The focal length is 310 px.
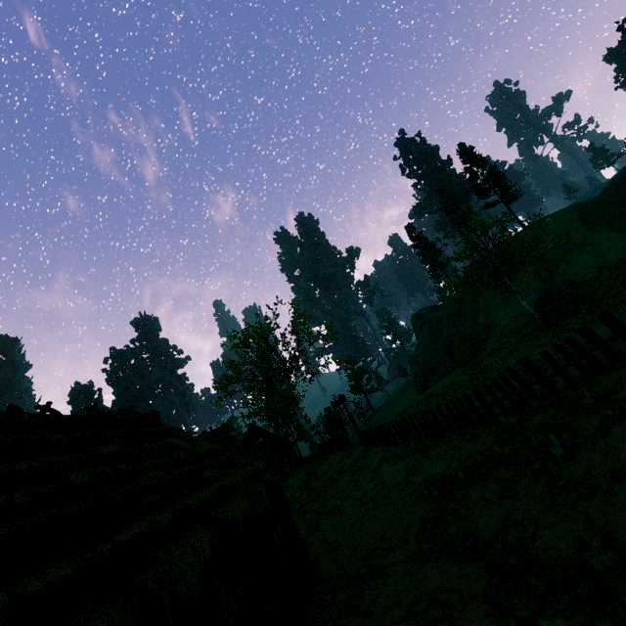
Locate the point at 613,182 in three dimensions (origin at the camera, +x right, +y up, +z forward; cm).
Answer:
(3180, 1381, 3309)

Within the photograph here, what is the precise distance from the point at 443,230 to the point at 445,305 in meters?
29.1

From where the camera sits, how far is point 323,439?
70438 millimetres

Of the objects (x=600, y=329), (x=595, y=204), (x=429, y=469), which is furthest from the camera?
(x=595, y=204)

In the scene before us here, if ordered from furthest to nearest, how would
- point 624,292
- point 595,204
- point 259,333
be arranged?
point 595,204
point 259,333
point 624,292

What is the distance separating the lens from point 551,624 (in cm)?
496

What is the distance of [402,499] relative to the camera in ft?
39.4

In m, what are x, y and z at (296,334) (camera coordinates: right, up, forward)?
(-1.77, -2.31, 34.38)

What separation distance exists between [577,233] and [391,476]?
119ft

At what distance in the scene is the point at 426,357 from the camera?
4256cm

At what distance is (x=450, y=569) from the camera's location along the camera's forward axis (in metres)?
7.59

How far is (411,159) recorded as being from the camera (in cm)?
7419

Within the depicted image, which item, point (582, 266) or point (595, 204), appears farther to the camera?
point (595, 204)

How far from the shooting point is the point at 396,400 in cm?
5306

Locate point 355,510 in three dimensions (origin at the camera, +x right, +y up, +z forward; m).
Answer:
(1.89, -8.77, 13.92)

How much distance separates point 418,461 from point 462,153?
50.1m

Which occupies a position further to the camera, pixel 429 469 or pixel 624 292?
pixel 624 292

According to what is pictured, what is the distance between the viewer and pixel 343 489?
679 inches

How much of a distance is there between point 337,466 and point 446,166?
7164 cm

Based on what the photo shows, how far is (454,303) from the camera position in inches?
2050

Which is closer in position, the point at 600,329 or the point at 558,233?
the point at 600,329

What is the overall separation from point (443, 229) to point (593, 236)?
129 ft

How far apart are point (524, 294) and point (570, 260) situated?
5.52m
